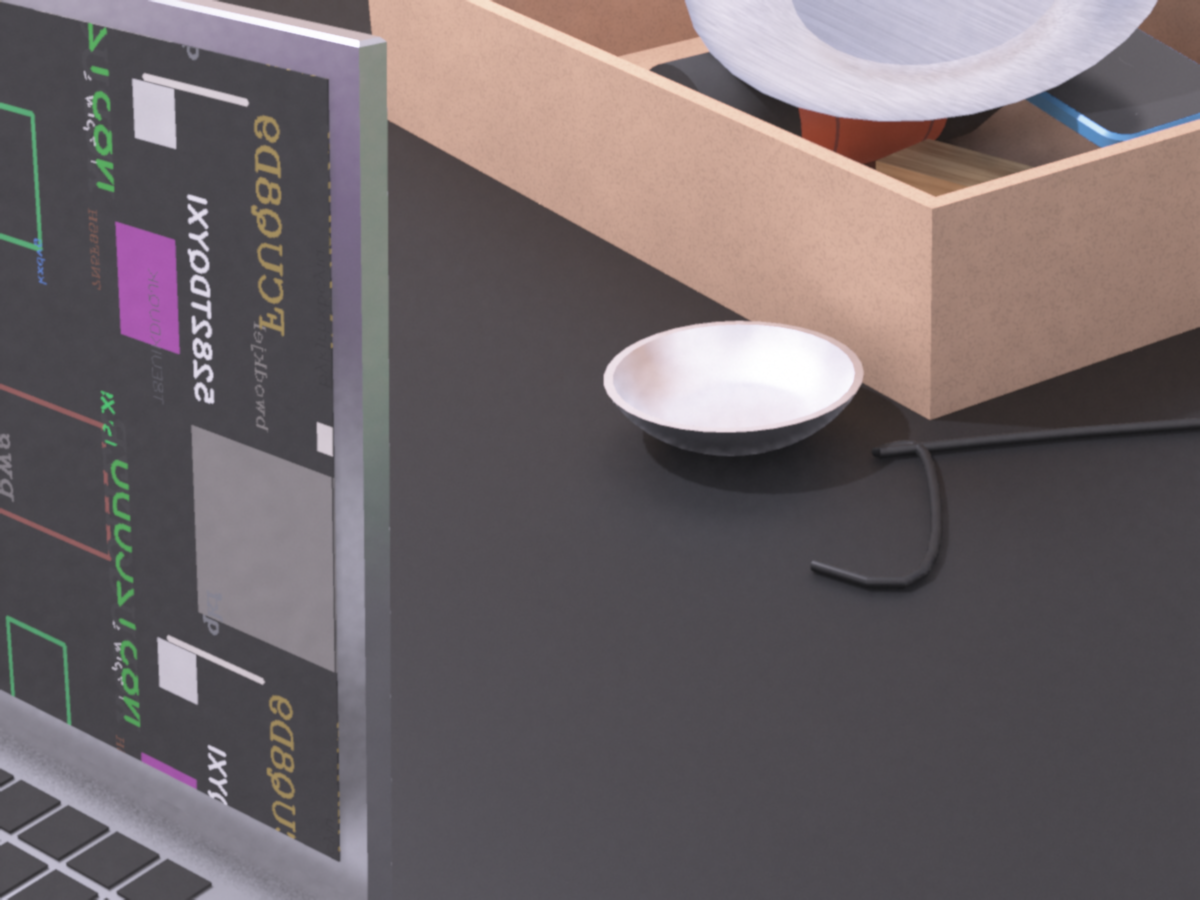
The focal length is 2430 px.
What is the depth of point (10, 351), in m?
0.603
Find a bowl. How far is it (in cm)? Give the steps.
Pixel: (733, 385)
Opposite edges: (606, 388), (857, 388)
Size in pixels = 857 − 606 = 251 px
Real size ≈ 8.2 cm
Distance = focal length × real size / size in pixels = 2430 × 8.2 / 251 = 79.4 cm
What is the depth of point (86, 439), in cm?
59.2
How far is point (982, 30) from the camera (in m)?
0.957
